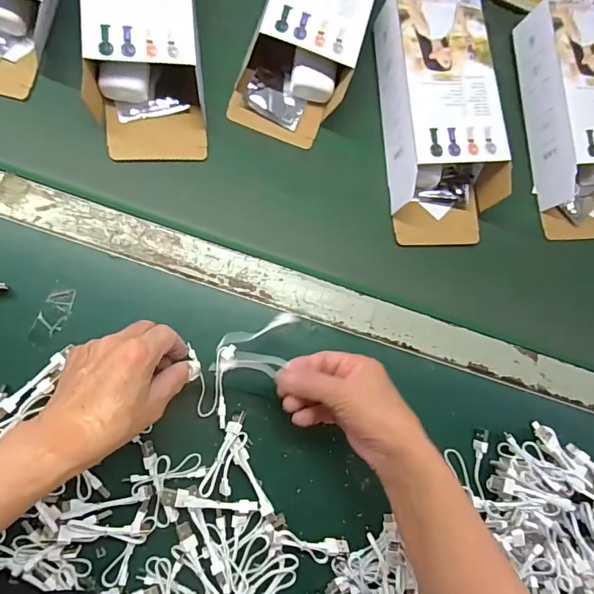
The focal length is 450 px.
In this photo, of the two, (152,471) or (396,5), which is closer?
(152,471)

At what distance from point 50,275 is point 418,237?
1.199ft

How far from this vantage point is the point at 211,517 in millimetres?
369

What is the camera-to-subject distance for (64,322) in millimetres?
387

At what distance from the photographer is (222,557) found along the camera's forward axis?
0.36 meters

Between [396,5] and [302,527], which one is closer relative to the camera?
[302,527]

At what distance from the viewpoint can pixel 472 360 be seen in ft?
1.53

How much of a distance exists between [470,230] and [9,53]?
490mm

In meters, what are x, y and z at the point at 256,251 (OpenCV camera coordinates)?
(-0.042, -0.042, 0.451)

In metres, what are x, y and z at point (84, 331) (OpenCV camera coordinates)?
(-0.192, 0.033, 0.391)

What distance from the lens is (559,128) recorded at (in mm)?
514

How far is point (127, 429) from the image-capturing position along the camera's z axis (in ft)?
0.96

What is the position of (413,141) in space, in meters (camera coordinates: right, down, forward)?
(0.112, -0.149, 0.464)

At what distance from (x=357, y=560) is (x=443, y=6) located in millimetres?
548

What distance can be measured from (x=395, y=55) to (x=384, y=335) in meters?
0.29

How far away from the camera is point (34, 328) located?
38.2 cm

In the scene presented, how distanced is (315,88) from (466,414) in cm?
36.7

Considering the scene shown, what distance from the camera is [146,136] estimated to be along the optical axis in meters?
0.45

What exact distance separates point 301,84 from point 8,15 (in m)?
0.28

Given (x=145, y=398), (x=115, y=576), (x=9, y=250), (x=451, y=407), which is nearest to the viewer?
(x=145, y=398)

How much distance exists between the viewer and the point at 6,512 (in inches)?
9.79

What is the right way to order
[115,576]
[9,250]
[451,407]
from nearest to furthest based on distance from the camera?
[115,576] < [9,250] < [451,407]

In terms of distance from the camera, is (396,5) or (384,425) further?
(396,5)
